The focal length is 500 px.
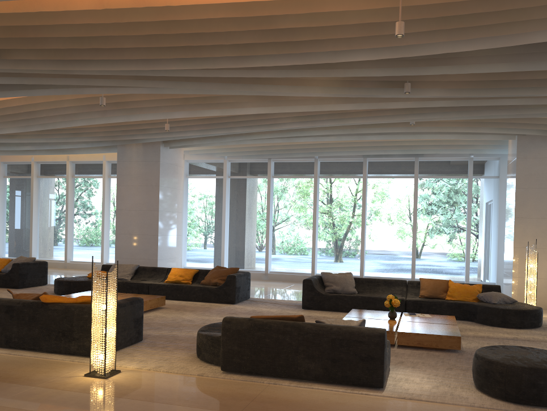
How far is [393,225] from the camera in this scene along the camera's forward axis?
45.0 ft

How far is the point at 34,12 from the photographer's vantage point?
617 cm

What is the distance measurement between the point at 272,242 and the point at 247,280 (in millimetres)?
4486

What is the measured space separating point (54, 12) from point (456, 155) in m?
10.2

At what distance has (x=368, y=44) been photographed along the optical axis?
5.77 meters

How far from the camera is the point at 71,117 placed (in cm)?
1044

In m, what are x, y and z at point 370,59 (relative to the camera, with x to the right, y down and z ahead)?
(1.13, -1.68, 5.91)

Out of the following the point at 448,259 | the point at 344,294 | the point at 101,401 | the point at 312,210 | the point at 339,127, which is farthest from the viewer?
the point at 312,210

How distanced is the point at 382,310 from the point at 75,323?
526cm

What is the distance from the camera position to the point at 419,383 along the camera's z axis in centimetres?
488

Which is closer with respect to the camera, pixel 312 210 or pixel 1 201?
pixel 312 210

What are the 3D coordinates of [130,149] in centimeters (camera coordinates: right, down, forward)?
(-367, -144, 1320)

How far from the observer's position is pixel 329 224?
14252mm

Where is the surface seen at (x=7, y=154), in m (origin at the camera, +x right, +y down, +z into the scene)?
(-8.11, -1.53, 15.75)

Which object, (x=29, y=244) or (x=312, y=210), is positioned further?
(x=29, y=244)

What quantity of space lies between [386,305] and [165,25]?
4.74 m

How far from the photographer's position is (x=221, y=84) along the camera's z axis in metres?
7.44

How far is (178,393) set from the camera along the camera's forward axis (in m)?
4.51

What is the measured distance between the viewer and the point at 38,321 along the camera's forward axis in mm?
5805

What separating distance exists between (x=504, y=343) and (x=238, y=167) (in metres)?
9.90

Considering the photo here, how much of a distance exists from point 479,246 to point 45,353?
35.6ft

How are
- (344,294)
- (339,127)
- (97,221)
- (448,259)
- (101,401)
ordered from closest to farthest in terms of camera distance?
(101,401), (344,294), (339,127), (448,259), (97,221)

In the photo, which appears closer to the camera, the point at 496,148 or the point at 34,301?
the point at 34,301
